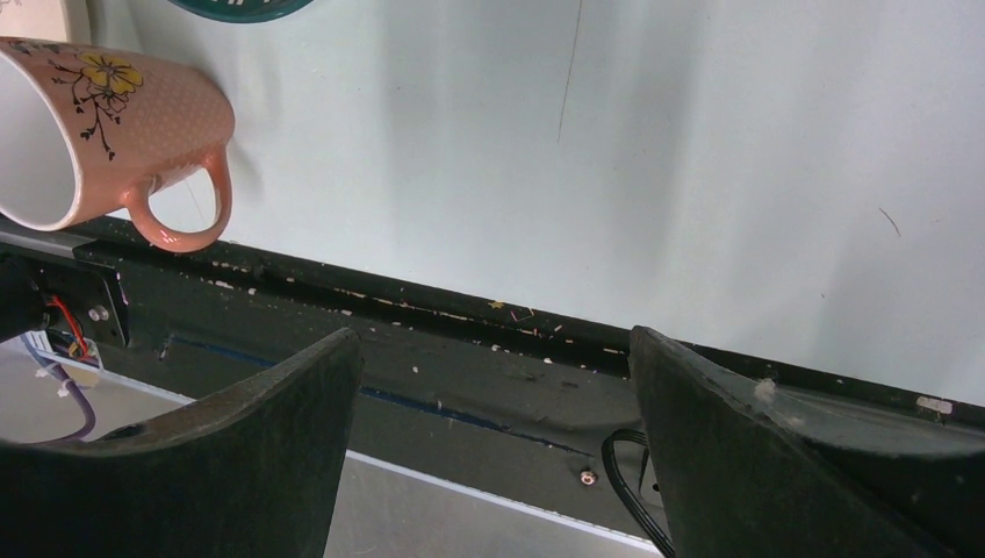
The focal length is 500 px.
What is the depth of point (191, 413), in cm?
8.6
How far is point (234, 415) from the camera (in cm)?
8.3
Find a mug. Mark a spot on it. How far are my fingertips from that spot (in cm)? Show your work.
Where the fingertips would meet: pixel (494, 338), depth ≈ 14.9 cm
Mug: pixel (117, 119), depth ≈ 22.2 cm
Ahead = object depth - fingertip depth = 22.2 - 14.9 = 7.3 cm
Right of the fingertips ≈ -16.9 cm
Down from the fingertips ≈ -9.0 cm
Straight-line distance = √(ahead² + right² + down²) = √(7.3² + (-16.9)² + (-9.0)²) = 20.5 cm
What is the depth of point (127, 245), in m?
0.397
